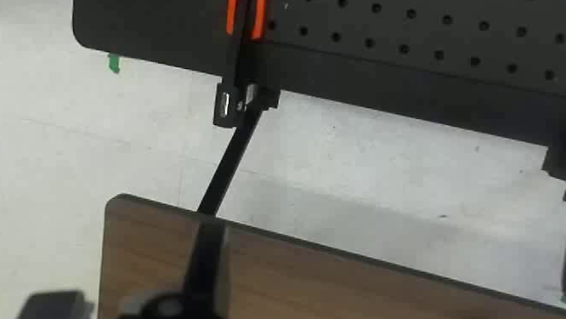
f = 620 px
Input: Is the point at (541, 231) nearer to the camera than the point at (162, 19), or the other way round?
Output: the point at (162, 19)
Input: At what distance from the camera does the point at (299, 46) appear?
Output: 50 cm
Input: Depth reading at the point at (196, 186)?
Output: 144 cm
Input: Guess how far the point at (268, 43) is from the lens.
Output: 50 cm
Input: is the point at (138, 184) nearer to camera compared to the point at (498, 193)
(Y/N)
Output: N
